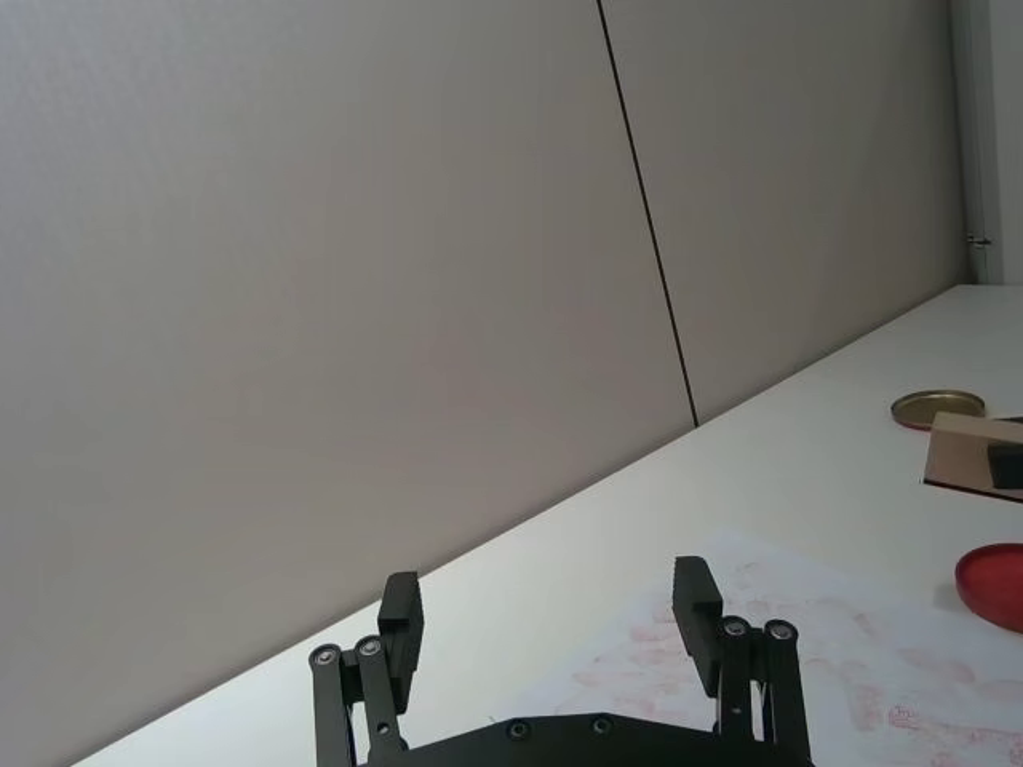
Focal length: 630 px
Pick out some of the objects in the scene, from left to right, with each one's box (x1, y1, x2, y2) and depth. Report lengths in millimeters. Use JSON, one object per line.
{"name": "white paper sheet", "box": [502, 534, 1023, 767], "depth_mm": 294}
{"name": "gold metal lid", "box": [890, 390, 986, 430], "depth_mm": 515}
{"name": "brown cardboard box", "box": [924, 412, 1023, 502], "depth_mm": 282}

